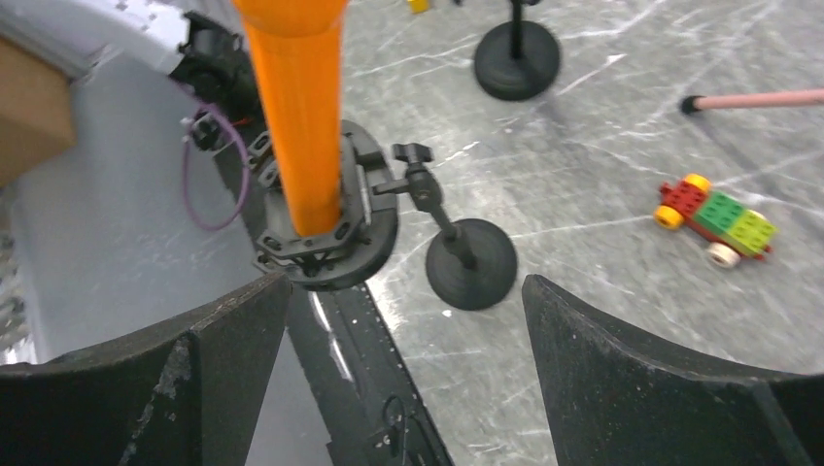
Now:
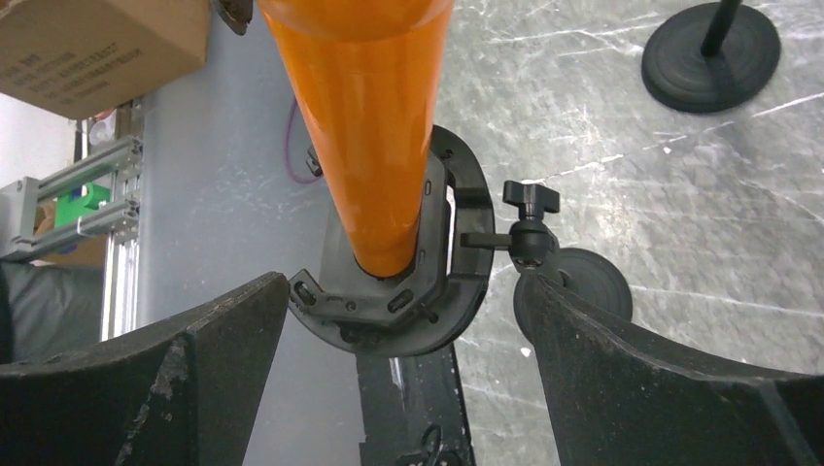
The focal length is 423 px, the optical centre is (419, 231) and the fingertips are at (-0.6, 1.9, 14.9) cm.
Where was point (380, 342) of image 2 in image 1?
[334, 268]
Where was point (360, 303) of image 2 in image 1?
[315, 239]
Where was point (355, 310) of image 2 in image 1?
[312, 244]
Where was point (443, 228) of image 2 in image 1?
[361, 179]
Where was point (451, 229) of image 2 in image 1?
[364, 185]
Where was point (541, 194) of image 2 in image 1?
[419, 148]
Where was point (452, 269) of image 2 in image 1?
[372, 209]
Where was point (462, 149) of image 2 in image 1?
[358, 129]
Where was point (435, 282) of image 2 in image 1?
[363, 214]
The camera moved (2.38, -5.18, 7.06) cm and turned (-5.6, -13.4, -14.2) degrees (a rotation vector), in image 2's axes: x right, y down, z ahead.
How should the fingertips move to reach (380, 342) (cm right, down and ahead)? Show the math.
Same point in image 1: (334, 268)
Lens distortion: small
Without the rotation = (334, 268) rotated by (5.6, 13.4, 14.2) degrees = (432, 217)
Disparity in y = 217 - 342 = -125 px
Pixels from centre = 217 - 231 = -14 px
Depth = (focal length * move down - pixels from centre * move ahead) / disparity = (423 * (-5.18) - (-14) * 7.06) / (-125) = (-2191.14 - (-98.84)) / (-125) = -2092.3 / (-125) = 16.7 cm
Right of the camera = (x - centre x) * depth / focal length = (380 - 419) * 16.7 / 423 = -1.5 cm
Down from the camera = (y - centre y) * depth / focal length = (342 - 231) * 16.7 / 423 = 4.4 cm
Offset = (right, down, depth) - fingertips = (-1.5, 4.4, 16.7) - (-0.6, 1.9, 14.9) = (-0.9, 2.5, 1.8) cm
Between the fingers? no
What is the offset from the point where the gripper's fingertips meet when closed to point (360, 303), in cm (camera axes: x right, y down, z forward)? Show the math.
Same point in image 1: (315, 239)
Lens distortion: small
Without the rotation = (315, 239) rotated by (5.6, 13.4, 14.2) degrees = (421, 185)
Disparity in y = 185 - 303 = -118 px
Pixels from centre = 185 - 231 = -46 px
Depth = (focal length * move down - pixels from centre * move ahead) / disparity = (423 * (-5.18) - (-46) * 7.06) / (-118) = (-2191.14 - (-324.76)) / (-118) = -1866.38 / (-118) = 15.8 cm
Right of the camera = (x - centre x) * depth / focal length = (360 - 419) * 15.8 / 423 = -2.2 cm
Down from the camera = (y - centre y) * depth / focal length = (303 - 231) * 15.8 / 423 = 2.7 cm
Offset = (right, down, depth) - fingertips = (-2.2, 2.7, 15.8) - (-0.6, 1.9, 14.9) = (-1.6, 0.8, 0.9) cm
Between the fingers? maybe
